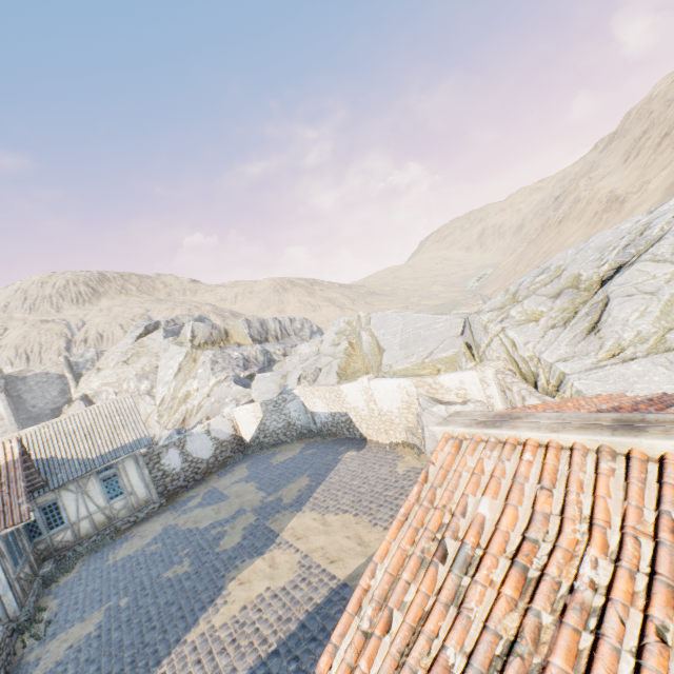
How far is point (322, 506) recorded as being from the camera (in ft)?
40.5

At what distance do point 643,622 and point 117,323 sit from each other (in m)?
93.2

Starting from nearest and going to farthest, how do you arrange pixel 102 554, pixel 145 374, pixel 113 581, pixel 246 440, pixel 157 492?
pixel 113 581 → pixel 102 554 → pixel 157 492 → pixel 246 440 → pixel 145 374

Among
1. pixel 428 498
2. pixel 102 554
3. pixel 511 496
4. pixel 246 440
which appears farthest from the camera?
pixel 246 440

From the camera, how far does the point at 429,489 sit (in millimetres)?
3316

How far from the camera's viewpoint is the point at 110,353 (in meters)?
48.0

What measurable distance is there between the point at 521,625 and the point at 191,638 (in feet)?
32.1

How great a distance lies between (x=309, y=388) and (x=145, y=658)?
13.5 m

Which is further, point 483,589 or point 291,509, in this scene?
point 291,509

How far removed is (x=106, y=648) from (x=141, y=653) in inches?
59.8

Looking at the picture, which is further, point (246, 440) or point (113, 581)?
point (246, 440)

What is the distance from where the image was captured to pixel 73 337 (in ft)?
253

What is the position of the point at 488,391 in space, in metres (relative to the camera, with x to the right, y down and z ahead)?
(4.86, 1.75, 10.84)

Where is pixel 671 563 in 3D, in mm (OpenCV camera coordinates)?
(1855, 1259, 1869)

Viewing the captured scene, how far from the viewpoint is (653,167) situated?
54.8 meters

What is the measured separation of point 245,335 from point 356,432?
94.7ft

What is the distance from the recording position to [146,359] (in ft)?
147

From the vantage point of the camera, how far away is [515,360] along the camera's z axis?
1082 centimetres

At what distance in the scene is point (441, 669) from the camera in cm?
208

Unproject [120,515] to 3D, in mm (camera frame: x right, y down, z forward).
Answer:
(-11118, 9170, 17312)

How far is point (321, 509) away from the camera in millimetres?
12164

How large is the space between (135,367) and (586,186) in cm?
9870

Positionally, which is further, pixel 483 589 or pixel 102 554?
pixel 102 554
